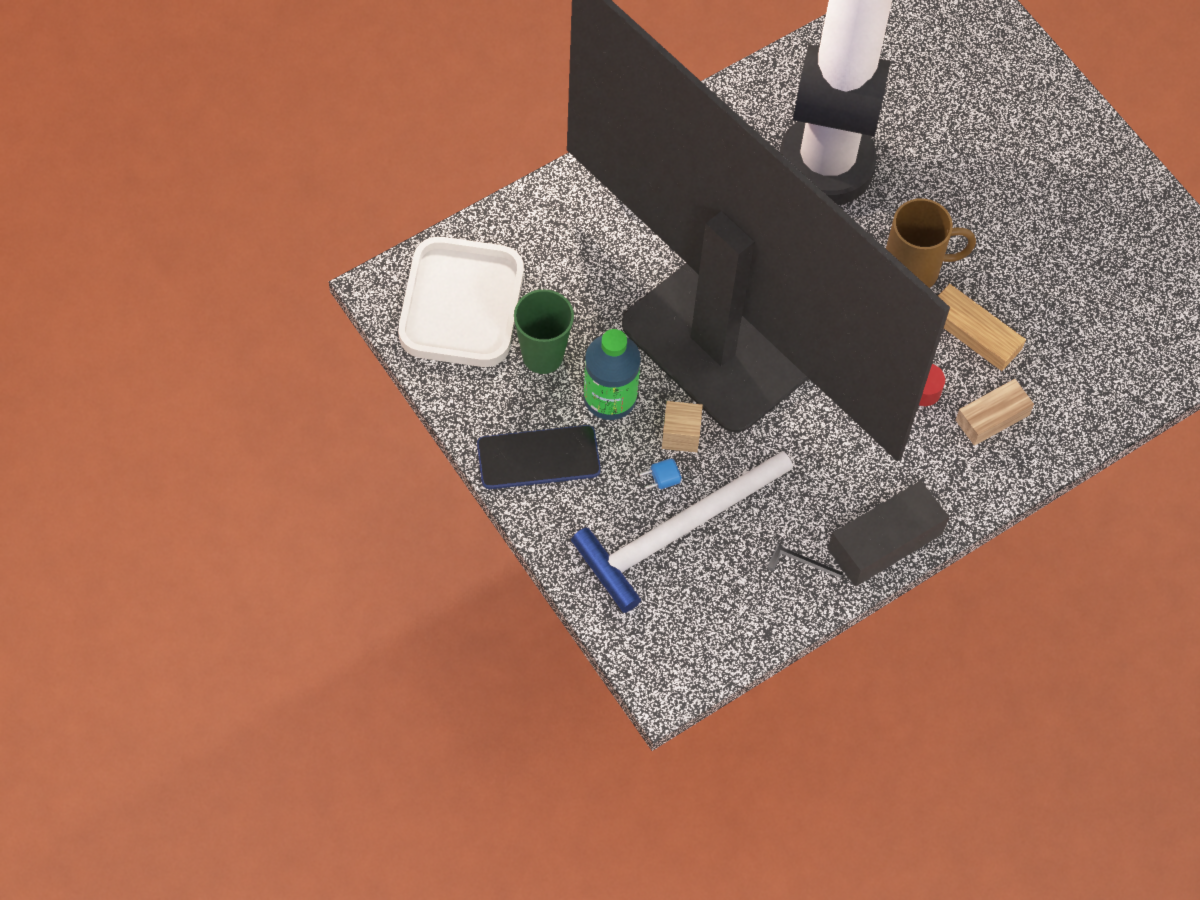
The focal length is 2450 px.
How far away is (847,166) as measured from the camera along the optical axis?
3130mm

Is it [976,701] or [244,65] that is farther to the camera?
[244,65]

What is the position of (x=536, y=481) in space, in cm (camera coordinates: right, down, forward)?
(-7.7, 3.8, 296.2)

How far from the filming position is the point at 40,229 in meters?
4.028

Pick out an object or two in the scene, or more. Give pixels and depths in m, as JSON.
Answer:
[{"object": "block", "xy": [888, 533], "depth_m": 2.900}, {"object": "cube", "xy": [682, 426], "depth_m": 2.961}]

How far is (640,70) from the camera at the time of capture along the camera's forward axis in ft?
9.051

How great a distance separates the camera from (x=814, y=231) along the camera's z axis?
2.675m

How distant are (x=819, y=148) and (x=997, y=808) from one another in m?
1.109

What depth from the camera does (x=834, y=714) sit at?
3695 mm

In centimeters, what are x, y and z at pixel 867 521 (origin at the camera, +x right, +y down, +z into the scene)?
(31.7, 8.5, 290.6)

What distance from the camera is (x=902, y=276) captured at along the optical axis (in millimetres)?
2584

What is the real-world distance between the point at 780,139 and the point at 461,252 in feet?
1.475

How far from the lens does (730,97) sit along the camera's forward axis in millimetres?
3228

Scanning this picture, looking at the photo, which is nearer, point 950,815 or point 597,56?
point 597,56

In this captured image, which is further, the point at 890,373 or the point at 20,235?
the point at 20,235

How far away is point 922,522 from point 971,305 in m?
0.322

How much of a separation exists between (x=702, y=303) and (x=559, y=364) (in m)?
0.201

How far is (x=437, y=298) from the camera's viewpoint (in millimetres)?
3076
